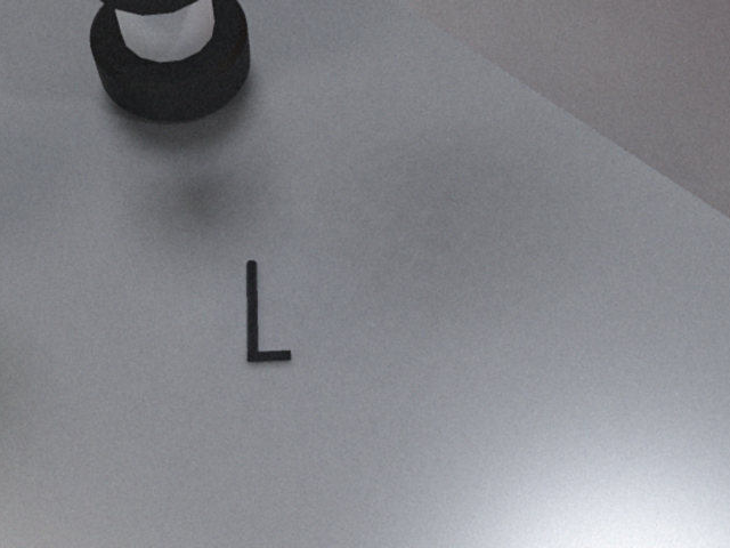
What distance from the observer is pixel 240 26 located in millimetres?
565

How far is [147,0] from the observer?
1.610 feet

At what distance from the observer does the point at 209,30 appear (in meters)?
0.55

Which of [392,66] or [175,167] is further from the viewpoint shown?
[392,66]

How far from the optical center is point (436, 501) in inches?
18.28

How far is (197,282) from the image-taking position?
51.9cm

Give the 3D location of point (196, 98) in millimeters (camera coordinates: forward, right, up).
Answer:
(555, -101, 105)

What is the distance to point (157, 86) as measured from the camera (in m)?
0.54

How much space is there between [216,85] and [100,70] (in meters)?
0.07

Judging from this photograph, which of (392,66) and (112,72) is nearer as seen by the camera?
(112,72)

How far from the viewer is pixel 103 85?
0.57 m

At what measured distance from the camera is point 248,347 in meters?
0.50

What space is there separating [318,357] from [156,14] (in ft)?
0.67

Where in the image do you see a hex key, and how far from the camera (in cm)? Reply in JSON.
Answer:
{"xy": [253, 321], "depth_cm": 50.2}

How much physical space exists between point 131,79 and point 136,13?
0.179 ft

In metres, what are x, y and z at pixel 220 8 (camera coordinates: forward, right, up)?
(0.572, -0.089, 0.163)

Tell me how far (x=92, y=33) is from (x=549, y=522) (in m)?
0.38
